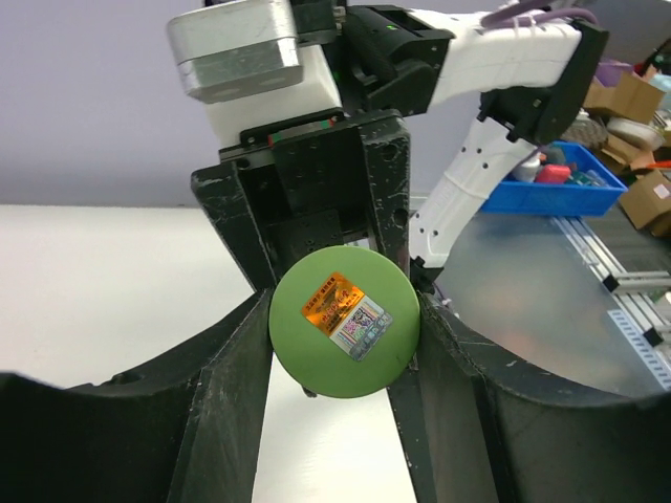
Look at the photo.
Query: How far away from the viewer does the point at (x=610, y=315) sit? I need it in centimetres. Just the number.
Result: 75.4
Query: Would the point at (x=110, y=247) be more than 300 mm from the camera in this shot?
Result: Yes.
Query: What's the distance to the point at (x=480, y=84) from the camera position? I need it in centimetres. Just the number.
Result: 34.7
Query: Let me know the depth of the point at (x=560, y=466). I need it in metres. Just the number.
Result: 0.054
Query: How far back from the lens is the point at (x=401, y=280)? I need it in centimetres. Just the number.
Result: 13.4
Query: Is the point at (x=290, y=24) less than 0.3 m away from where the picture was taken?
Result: Yes.
